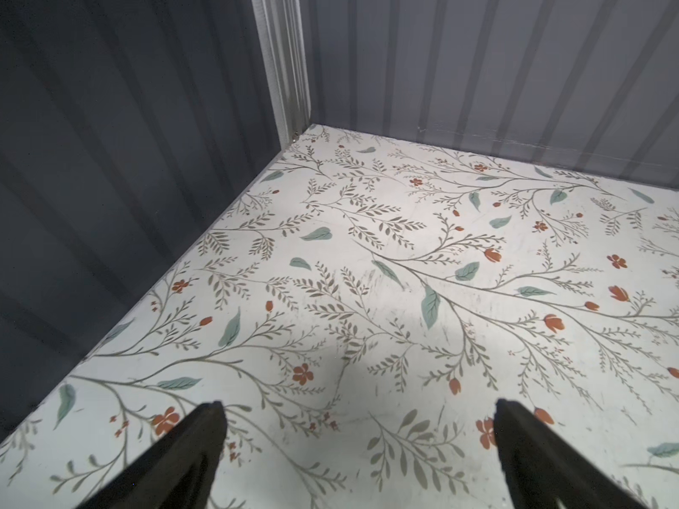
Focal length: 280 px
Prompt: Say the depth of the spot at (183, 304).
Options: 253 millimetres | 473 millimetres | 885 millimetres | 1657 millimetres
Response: 253 millimetres

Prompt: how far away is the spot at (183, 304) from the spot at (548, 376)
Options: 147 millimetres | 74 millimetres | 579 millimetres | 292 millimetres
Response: 292 millimetres

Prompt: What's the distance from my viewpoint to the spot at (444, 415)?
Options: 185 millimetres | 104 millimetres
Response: 185 millimetres

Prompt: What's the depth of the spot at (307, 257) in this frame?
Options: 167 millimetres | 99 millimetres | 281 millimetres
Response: 281 millimetres

